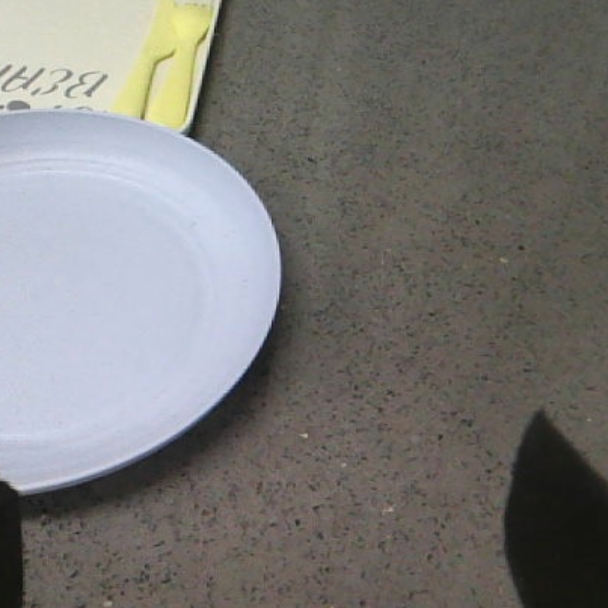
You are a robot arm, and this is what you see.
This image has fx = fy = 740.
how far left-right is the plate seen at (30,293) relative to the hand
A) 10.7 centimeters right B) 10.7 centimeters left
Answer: B) 10.7 centimeters left
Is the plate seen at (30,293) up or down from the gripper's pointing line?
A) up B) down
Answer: B) down
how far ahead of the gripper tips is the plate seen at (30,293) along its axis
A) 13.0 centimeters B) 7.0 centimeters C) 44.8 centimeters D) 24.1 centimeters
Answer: D) 24.1 centimeters
